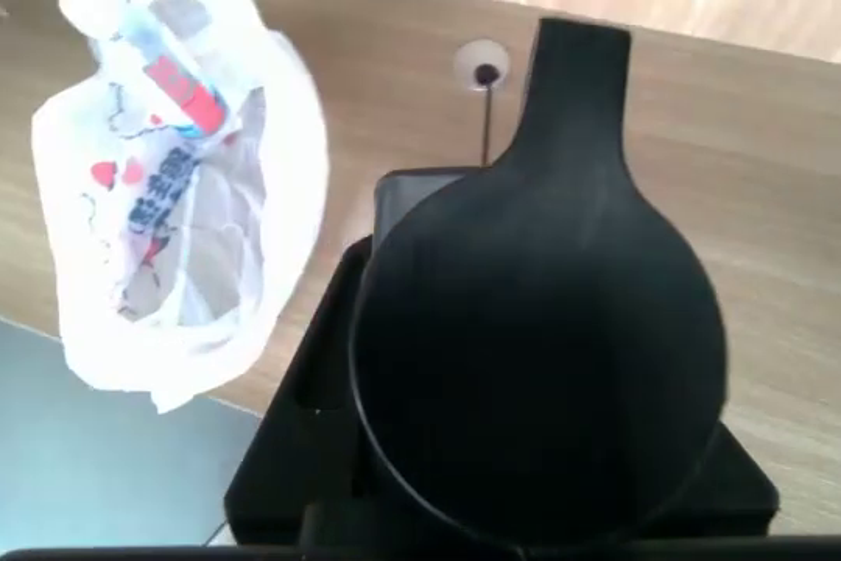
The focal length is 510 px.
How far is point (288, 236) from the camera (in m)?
0.42
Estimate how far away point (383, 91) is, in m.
0.52
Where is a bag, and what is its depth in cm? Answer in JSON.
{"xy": [176, 218], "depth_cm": 51.5}
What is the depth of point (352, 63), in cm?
53.0
